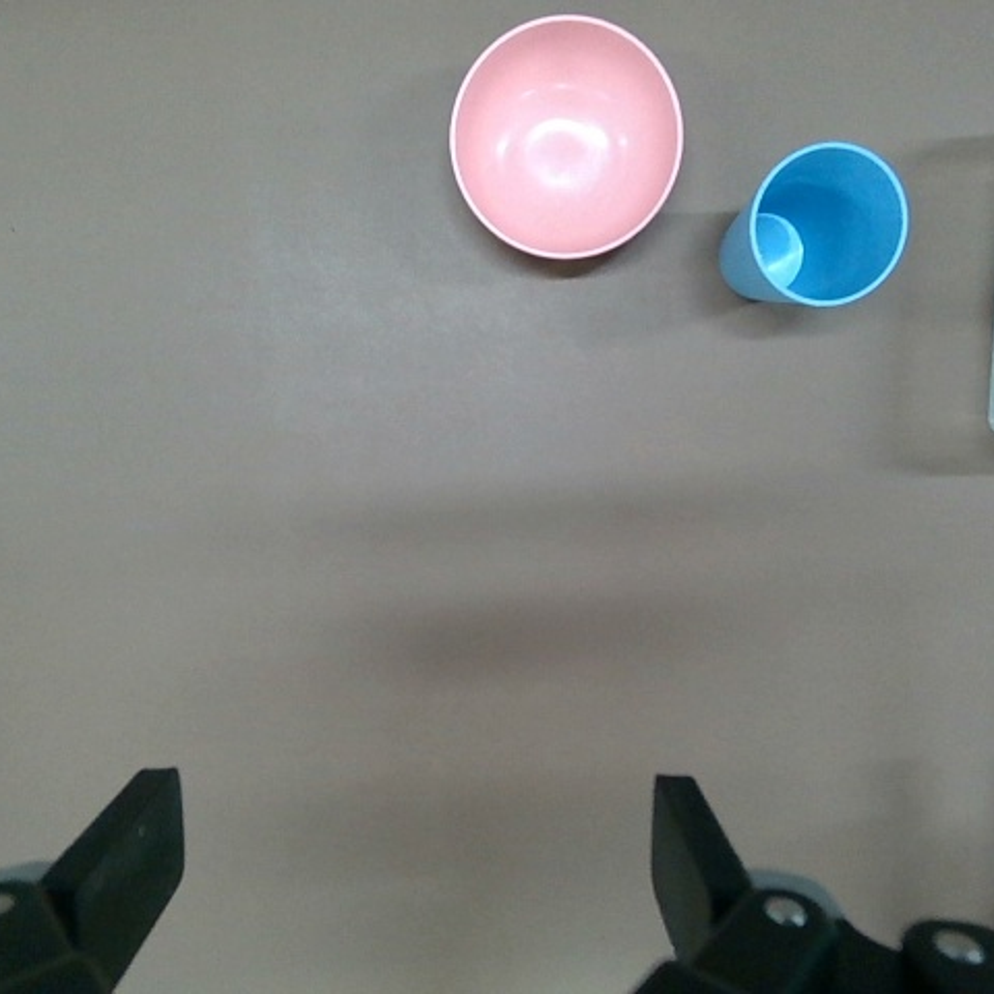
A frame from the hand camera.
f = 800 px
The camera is 54.1 cm above the table.
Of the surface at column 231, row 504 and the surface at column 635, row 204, the surface at column 231, row 504 is lower.
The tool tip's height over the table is 38.7 cm.
